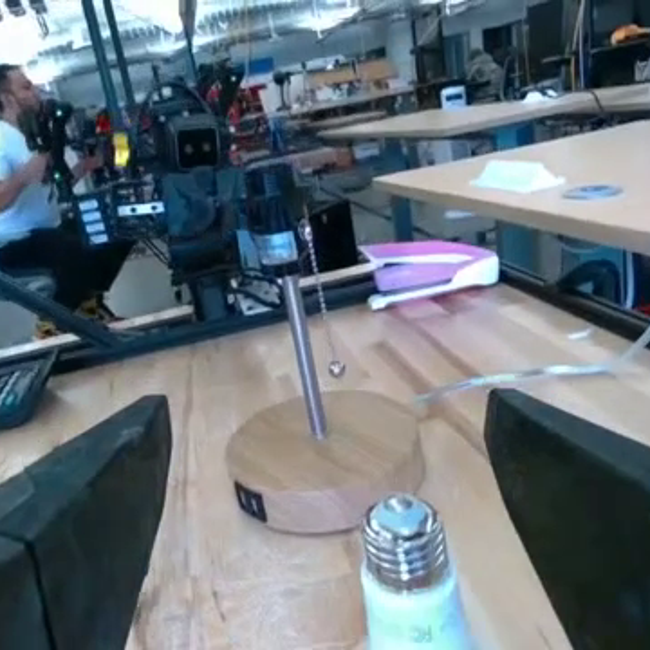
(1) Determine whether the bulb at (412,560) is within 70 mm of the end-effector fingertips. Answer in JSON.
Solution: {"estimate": false}
